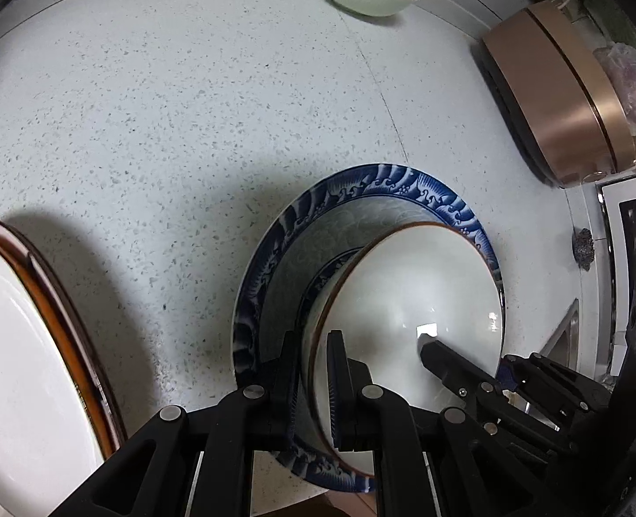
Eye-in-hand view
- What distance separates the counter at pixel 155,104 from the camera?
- Roughly 125 millimeters
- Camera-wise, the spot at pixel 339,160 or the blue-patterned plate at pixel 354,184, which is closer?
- The blue-patterned plate at pixel 354,184
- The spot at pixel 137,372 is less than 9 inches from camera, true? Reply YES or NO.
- YES
